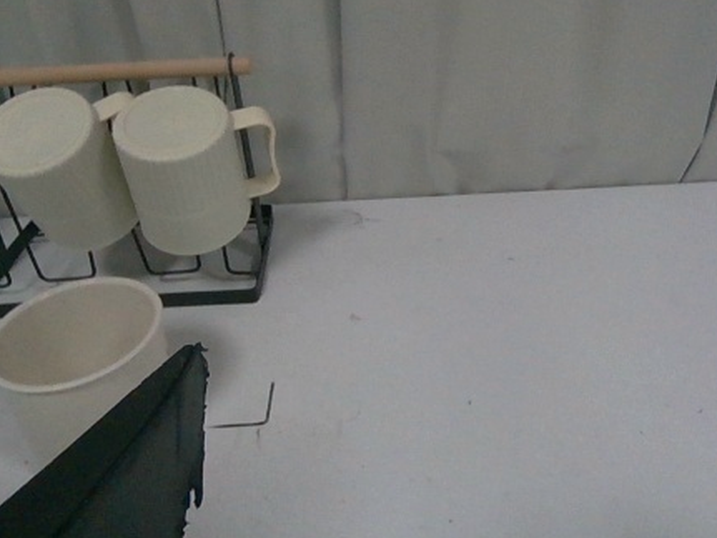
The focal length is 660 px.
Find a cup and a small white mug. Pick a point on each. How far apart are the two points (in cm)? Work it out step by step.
Cup: pixel (75, 348), depth ≈ 41.7 cm
Small white mug: pixel (190, 190), depth ≈ 44.0 cm
Gap across the image ≈ 12.0 cm
Depth gap = 44.0 − 41.7 = 2.3 cm
Distance = √(gap across the image² + depth gap²) = √(12.0² + 2.3²) = 12.2 cm
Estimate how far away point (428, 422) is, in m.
0.422
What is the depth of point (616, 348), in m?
0.478
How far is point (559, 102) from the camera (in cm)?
60.2
